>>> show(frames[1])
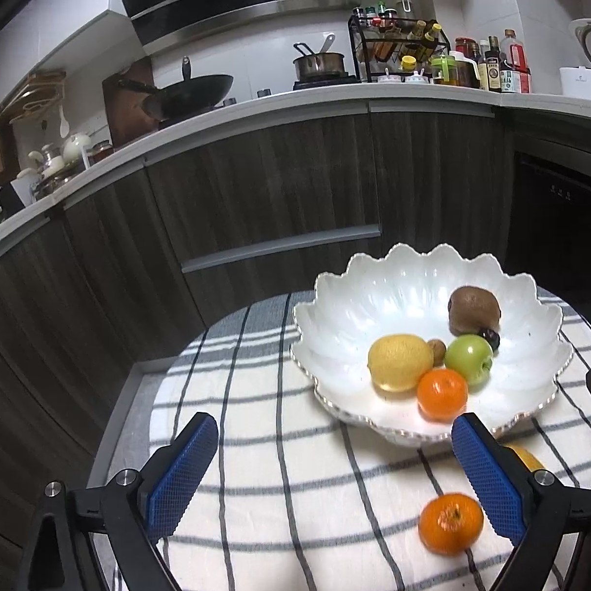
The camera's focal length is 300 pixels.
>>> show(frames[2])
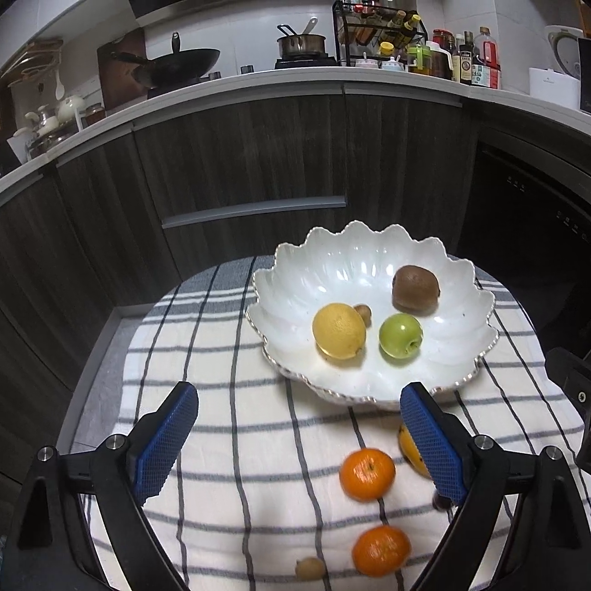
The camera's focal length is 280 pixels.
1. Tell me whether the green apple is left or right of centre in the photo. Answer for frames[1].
right
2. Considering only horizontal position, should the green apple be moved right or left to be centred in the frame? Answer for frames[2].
left
